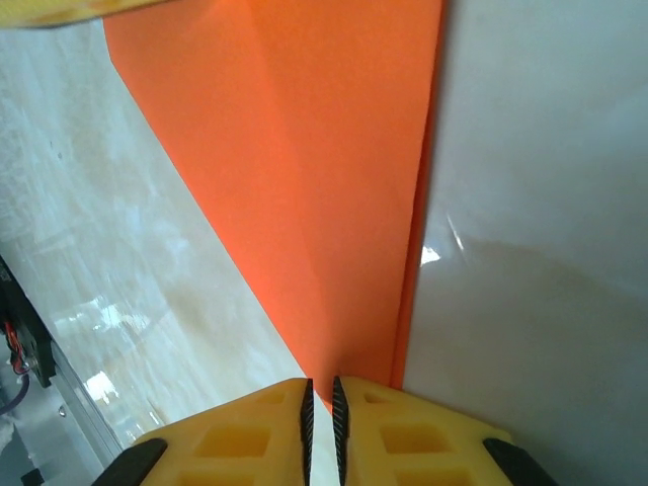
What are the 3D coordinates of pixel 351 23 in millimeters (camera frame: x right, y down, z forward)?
(4, -36, 64)

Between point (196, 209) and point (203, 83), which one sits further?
point (196, 209)

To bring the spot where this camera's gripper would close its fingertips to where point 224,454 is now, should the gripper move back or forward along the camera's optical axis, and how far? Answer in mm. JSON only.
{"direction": "back", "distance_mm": 21}

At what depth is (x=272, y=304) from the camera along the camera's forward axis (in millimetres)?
100

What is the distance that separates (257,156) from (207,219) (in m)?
0.03

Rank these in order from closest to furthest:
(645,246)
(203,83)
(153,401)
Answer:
(645,246) → (203,83) → (153,401)

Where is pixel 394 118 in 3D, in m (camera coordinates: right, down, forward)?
(0.011, -0.021, 0.064)

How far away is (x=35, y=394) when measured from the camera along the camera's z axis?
1.429 ft

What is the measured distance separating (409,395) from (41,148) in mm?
211

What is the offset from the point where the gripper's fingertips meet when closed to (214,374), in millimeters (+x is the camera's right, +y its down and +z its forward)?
(-38, 8, 43)

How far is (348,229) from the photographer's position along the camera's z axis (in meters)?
0.08

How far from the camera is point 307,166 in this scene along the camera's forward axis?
0.259 ft

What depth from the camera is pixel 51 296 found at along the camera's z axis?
27.2 cm

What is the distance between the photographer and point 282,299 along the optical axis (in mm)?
97

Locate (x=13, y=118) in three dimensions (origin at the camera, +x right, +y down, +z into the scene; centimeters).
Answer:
(-16.8, -7.0, 21.3)

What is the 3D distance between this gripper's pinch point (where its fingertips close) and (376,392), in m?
0.02

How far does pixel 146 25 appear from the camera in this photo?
0.332 feet

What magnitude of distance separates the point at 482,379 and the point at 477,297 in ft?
0.05

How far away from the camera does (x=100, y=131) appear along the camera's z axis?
0.471ft

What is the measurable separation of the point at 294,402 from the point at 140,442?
0.03 m

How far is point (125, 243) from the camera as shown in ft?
0.52

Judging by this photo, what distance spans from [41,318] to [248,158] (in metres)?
0.32

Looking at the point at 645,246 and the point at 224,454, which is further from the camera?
the point at 224,454

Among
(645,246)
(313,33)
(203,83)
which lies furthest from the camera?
(203,83)

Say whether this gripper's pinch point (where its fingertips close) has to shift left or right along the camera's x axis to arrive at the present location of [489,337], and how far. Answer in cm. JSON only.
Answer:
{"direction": "right", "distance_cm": 2.6}

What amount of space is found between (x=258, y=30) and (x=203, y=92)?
0.079 ft
